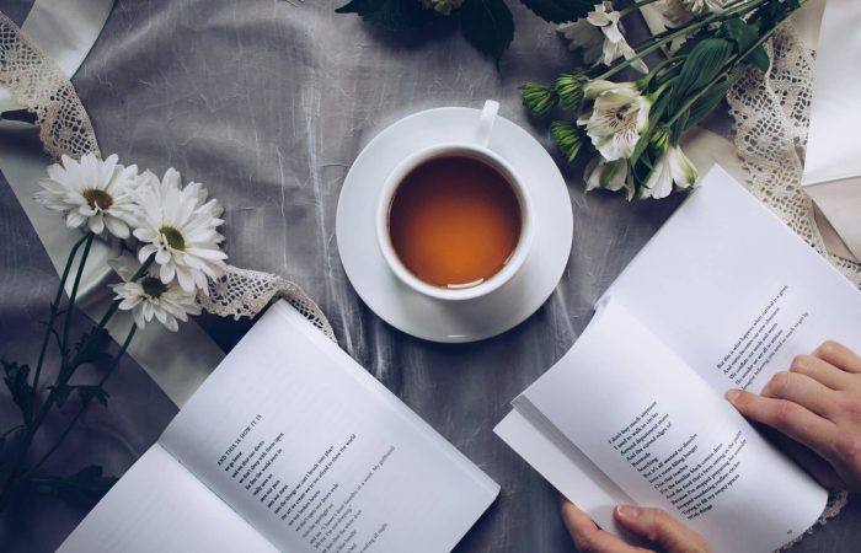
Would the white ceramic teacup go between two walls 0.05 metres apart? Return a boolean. False
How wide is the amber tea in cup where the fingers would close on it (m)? 0.084
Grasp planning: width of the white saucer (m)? 0.147
